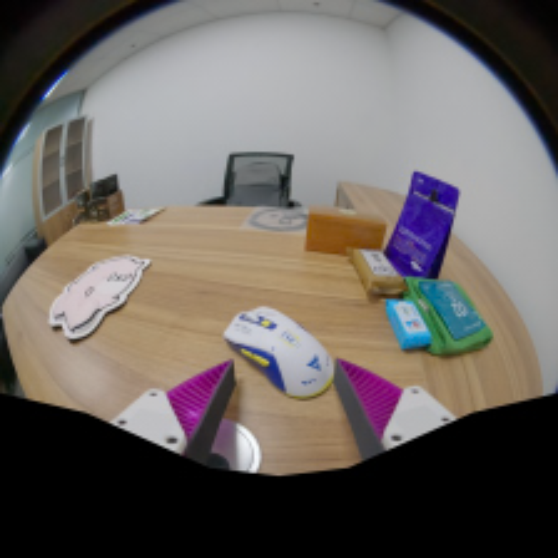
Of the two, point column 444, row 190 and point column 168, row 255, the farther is point column 168, row 255.
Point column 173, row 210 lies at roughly 25 inches from the camera.
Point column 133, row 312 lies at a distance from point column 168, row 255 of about 6 inches.
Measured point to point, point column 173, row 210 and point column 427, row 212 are 28 inches apart.
